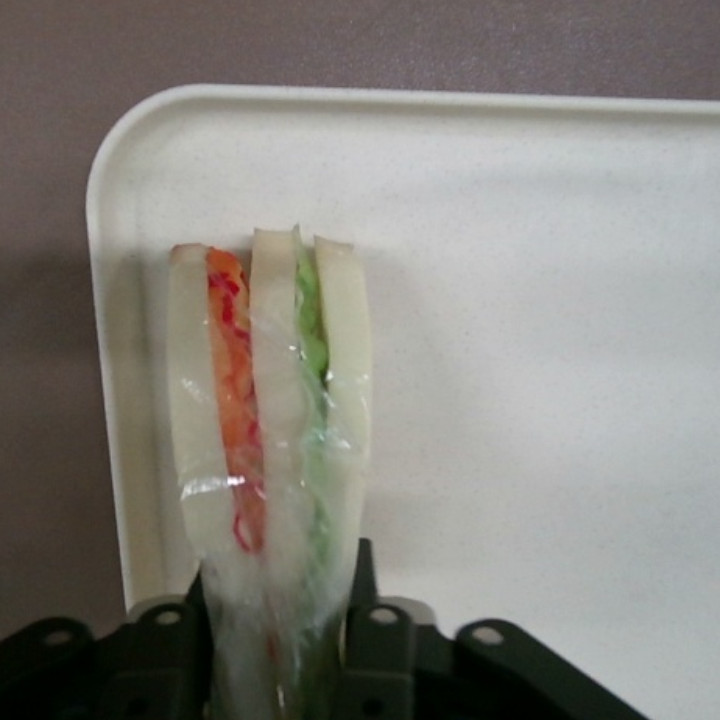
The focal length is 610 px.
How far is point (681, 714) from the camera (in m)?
0.234
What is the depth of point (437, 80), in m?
0.169
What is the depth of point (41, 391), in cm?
19.2
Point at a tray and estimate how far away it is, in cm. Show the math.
Location: (600, 275)
Opposite edges: (456, 627), (470, 96)
Size in the image = sqrt((470 - 456)^2 + (627 - 96)^2) = 531 px
Actual size: about 17.6 cm
Depth = focal length * actual size / size in the image = 610 * 17.6 / 531 = 20.2 cm
